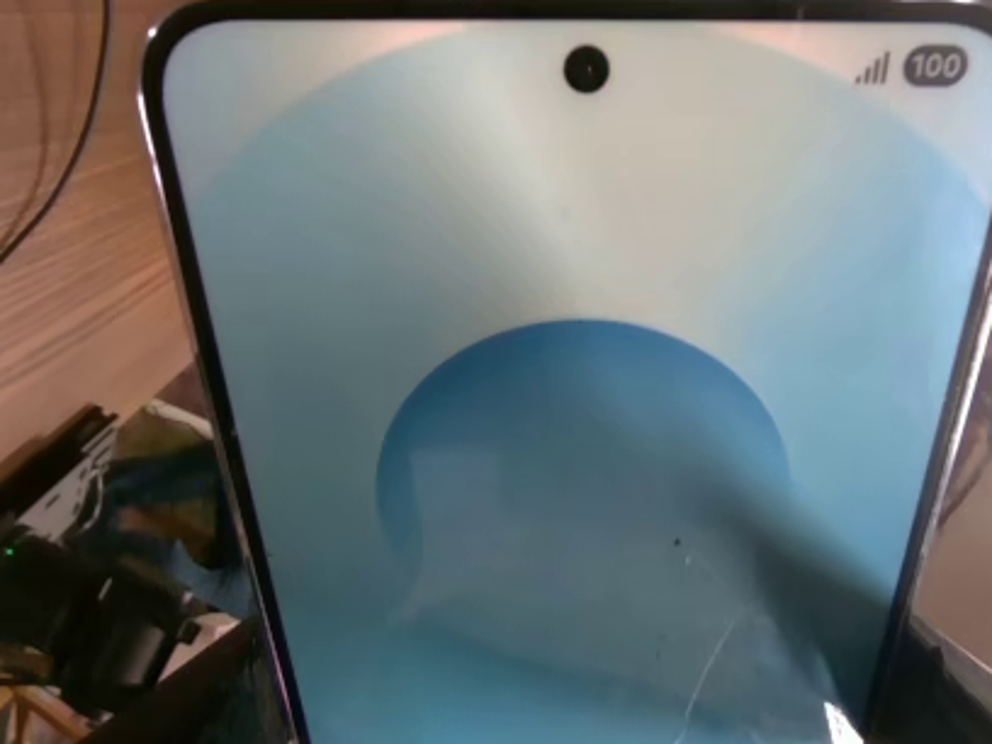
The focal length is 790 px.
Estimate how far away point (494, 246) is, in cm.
7.0
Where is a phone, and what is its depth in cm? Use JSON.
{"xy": [592, 227], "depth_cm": 6.9}
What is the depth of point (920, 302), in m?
0.071
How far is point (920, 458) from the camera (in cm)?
7.8
